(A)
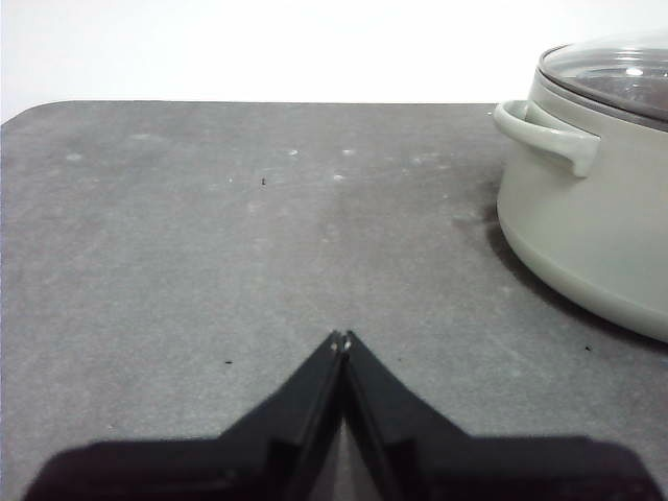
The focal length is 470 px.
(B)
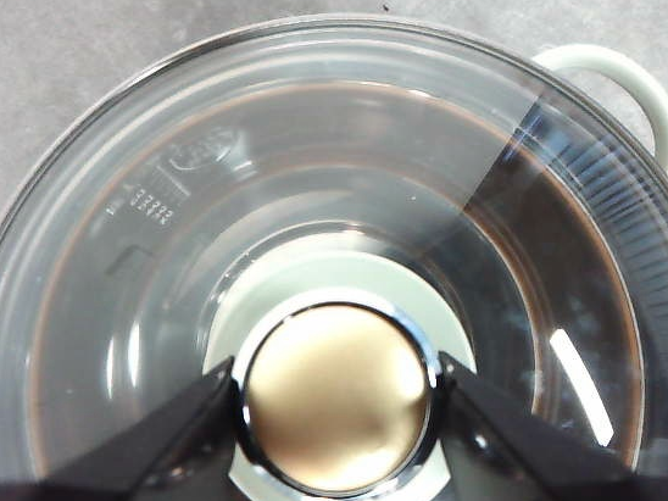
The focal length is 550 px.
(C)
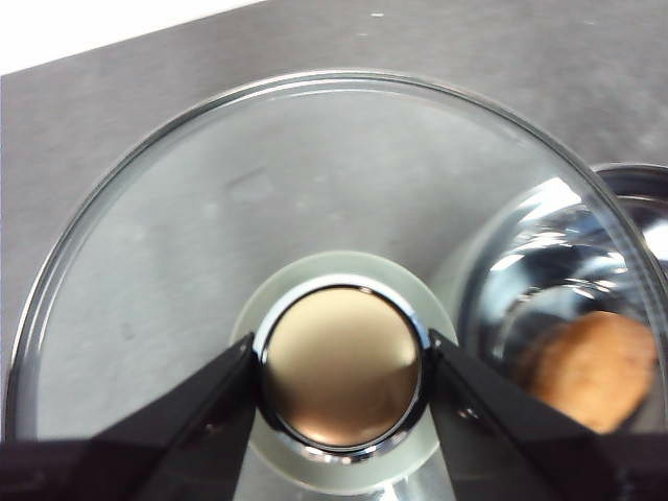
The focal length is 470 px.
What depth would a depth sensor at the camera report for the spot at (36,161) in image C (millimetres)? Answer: 446 mm.
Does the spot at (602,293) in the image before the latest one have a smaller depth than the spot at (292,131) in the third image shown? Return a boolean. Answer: True
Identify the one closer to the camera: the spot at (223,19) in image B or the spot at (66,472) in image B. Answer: The spot at (66,472) in image B.
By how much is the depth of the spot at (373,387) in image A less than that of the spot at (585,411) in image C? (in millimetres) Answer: 201 mm.
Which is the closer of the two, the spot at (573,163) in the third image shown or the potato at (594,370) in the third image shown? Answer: The spot at (573,163) in the third image shown.
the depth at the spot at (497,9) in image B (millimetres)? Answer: 334 mm.
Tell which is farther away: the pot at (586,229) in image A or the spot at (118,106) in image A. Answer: The spot at (118,106) in image A.
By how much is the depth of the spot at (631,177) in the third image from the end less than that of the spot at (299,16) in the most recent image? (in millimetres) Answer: 242 mm.
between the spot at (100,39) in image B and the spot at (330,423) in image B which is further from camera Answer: The spot at (100,39) in image B.
